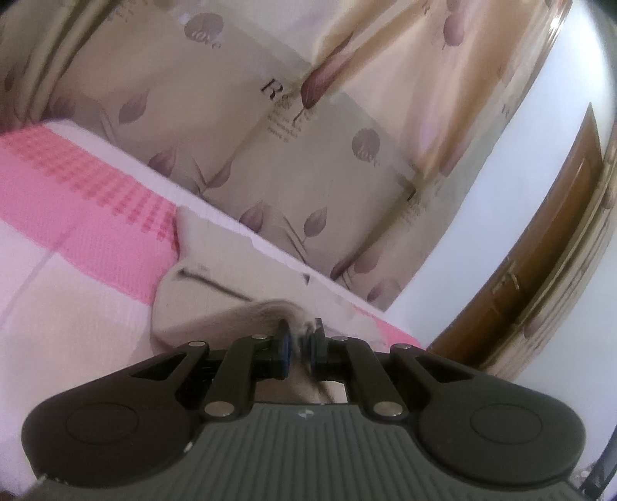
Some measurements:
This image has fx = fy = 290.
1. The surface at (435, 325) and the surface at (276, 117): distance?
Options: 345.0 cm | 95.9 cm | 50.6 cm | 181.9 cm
95.9 cm
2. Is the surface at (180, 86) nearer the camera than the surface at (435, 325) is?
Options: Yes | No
Yes
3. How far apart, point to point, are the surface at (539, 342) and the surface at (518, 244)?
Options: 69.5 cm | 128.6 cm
69.5 cm
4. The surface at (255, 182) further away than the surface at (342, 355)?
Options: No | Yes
Yes
